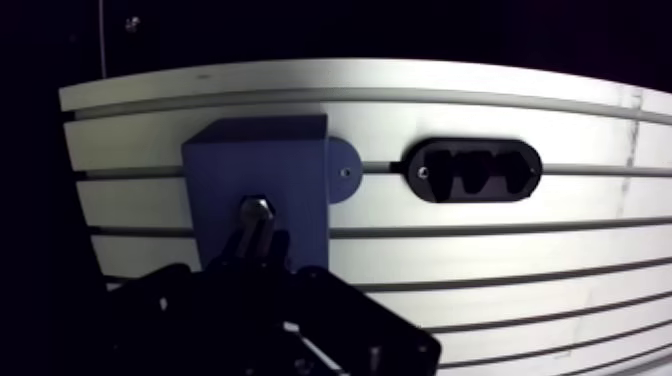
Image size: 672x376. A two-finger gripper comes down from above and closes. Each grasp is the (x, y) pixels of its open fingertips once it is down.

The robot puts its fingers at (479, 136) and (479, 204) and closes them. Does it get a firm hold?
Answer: Yes

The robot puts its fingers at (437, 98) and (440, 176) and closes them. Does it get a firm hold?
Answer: No

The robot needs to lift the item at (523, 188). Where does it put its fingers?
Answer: [[475, 133], [478, 206]]

